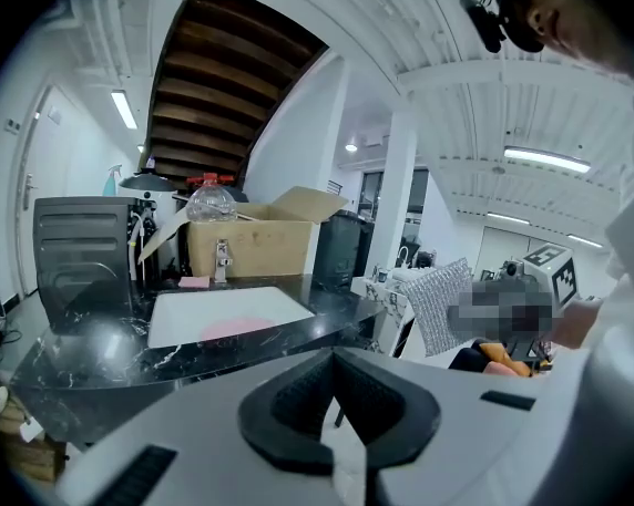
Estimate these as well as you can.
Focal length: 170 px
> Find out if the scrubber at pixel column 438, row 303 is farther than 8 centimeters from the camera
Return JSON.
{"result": true}
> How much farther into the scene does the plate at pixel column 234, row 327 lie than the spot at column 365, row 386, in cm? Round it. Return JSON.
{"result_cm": 29}
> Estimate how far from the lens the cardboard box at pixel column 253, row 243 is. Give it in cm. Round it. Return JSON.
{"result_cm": 70}
